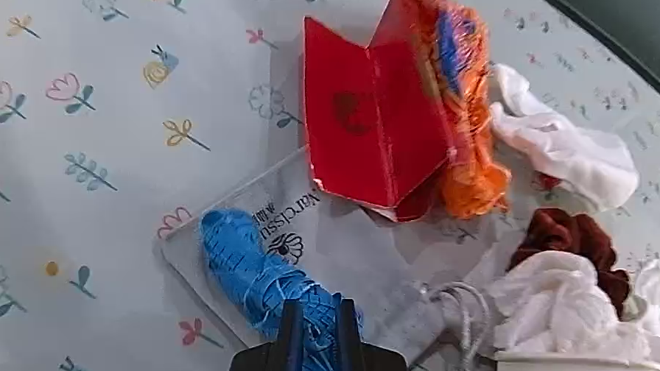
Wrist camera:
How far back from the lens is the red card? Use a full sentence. The red card appears at a camera distance of 20.6 cm.
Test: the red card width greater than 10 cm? No.
